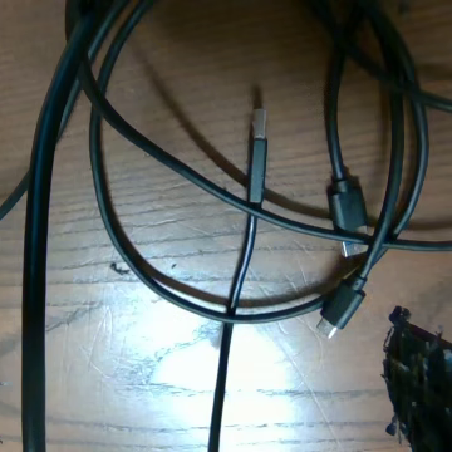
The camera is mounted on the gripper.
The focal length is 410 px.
Is the plug at (347, 296) less than 6 centimetres away from the gripper tips or not? (yes/no)
no
